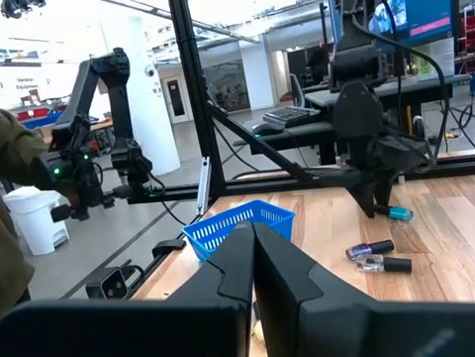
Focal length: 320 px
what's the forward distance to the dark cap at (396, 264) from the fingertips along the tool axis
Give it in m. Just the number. 0.239
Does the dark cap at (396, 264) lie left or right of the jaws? right
